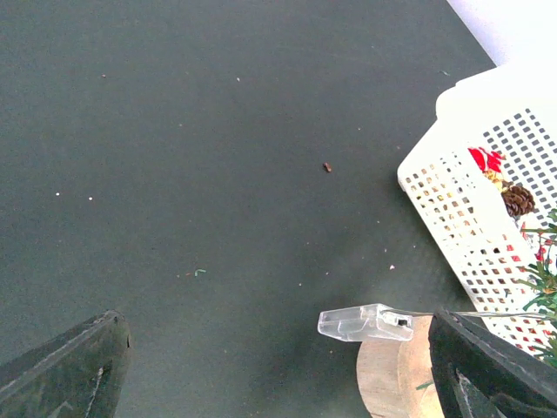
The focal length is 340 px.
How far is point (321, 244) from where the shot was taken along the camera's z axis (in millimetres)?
320

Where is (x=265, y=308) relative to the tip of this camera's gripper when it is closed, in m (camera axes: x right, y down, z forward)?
(-0.012, 0.045, 0.179)

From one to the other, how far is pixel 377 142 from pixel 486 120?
0.189m

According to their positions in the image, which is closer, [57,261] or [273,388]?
[57,261]

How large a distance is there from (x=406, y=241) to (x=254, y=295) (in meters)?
0.187

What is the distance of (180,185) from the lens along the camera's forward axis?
0.279 metres

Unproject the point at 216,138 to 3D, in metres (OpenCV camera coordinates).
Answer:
(-0.057, -0.066, 0.309)

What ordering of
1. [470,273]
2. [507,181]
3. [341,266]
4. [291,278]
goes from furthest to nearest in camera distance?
1. [507,181]
2. [470,273]
3. [341,266]
4. [291,278]

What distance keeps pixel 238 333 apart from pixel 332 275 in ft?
0.336

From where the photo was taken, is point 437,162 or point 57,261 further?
point 437,162

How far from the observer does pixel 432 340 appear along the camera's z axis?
0.304ft

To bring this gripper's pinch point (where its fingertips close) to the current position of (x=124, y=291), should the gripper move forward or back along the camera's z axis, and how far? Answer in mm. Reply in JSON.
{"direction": "forward", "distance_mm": 140}

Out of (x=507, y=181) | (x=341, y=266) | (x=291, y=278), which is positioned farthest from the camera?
(x=507, y=181)

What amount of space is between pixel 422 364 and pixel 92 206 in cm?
26.8

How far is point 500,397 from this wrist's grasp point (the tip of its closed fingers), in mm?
52

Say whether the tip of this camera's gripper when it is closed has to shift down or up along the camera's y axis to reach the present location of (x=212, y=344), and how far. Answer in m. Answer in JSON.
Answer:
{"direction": "down", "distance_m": 0.064}

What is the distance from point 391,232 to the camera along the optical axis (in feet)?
1.190

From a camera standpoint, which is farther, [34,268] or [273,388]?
[273,388]

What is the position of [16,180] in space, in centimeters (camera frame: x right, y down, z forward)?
(-17.9, -2.1, 23.0)

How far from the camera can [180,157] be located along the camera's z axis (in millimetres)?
288

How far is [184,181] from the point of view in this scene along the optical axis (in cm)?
28.2

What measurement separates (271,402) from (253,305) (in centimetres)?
7.2

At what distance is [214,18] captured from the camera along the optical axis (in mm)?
357

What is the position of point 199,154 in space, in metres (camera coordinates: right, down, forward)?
(-0.069, -0.049, 0.296)

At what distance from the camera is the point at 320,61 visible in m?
0.408

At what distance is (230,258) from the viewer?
277 millimetres

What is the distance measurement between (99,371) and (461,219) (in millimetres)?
332
